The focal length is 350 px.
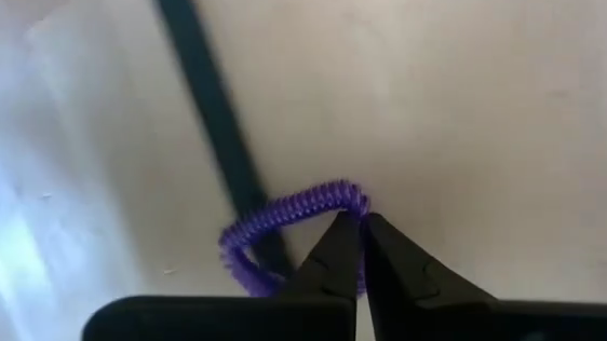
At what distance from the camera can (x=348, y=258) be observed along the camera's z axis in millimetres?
74

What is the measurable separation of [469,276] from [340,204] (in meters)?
0.042

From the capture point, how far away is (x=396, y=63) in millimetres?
95

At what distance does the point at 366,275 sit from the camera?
9.0 cm

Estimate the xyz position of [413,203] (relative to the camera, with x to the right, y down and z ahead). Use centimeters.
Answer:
(3.2, 1.0, 10.0)

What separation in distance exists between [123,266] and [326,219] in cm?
8.7

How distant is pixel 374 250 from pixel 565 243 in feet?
0.171

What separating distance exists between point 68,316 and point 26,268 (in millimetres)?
29

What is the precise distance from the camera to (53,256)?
15.4 cm

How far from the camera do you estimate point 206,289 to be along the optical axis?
131mm

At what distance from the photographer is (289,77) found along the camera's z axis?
0.106 metres

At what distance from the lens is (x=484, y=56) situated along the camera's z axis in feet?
0.286

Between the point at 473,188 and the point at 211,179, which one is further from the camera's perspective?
the point at 211,179

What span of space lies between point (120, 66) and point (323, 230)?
9.1cm

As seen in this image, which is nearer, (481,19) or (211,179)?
(481,19)

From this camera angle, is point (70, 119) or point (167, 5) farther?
point (70, 119)

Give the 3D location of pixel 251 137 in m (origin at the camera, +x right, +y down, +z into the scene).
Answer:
(-0.017, -0.011, 0.114)

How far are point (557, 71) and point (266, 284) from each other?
4.07 inches

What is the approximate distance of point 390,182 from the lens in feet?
0.333

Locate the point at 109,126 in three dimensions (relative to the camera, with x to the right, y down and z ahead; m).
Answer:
(-0.071, -0.016, 0.132)

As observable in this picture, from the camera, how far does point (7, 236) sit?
16.2 cm

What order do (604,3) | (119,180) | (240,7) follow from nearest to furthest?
(604,3), (240,7), (119,180)

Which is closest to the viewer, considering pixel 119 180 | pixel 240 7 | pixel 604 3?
pixel 604 3
